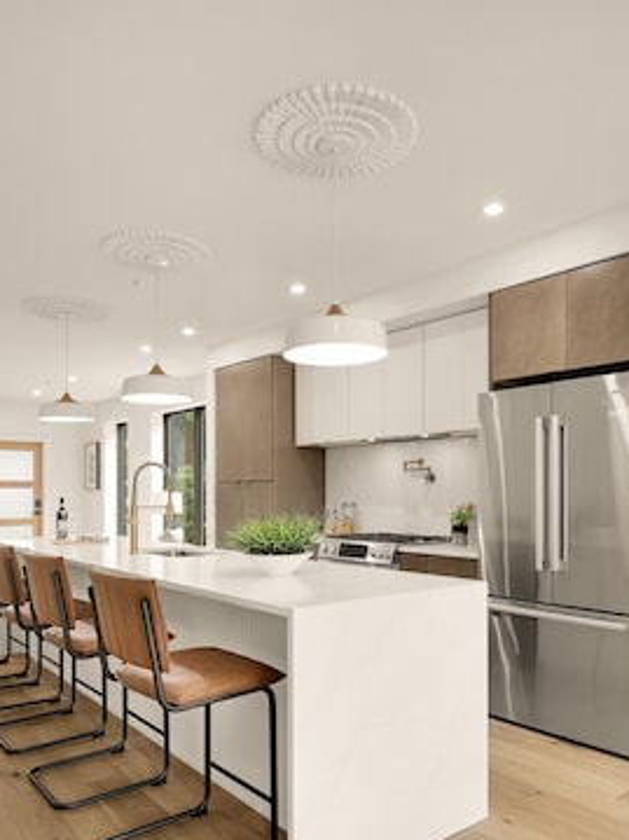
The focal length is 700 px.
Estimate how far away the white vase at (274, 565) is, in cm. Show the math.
Edges: (248, 558), (310, 555)
Actual span: about 24.3 cm
Span in the image = sqrt((310 - 248)^2 + (558 - 555)^2) = 62 px
Depth = focal length * actual span / span in the image = 700 * 24.3 / 62 = 274.4 cm
